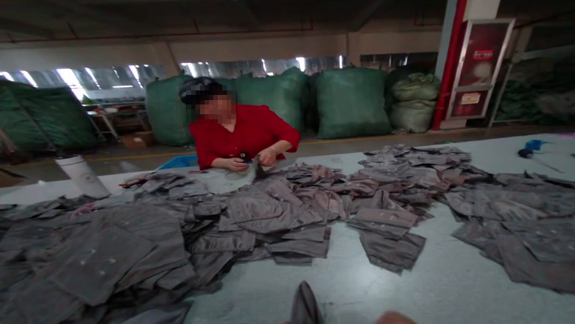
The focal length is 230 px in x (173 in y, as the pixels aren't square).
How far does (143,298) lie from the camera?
0.42m

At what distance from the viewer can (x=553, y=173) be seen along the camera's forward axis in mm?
701

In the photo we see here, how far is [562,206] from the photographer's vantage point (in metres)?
0.45

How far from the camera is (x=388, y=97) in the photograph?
6.56 metres

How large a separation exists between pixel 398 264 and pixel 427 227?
17.2cm

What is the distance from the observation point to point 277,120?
4.169 feet

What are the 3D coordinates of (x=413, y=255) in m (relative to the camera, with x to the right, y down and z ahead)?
(0.268, 0.264, 0.430)

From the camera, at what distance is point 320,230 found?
1.794 ft

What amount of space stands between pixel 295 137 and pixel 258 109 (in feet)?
0.86

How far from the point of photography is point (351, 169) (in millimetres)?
988

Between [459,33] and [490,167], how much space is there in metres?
4.26

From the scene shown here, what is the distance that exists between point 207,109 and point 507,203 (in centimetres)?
124.6

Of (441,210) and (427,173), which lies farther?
(427,173)

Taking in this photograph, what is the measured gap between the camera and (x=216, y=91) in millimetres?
1168

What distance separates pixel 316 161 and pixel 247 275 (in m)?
0.79

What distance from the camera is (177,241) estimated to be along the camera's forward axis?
0.46m

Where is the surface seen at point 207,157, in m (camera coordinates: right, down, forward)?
(-0.379, -0.027, 1.193)

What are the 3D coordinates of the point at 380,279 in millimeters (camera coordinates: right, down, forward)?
(177, 296, 389)

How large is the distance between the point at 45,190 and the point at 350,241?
120.6 centimetres
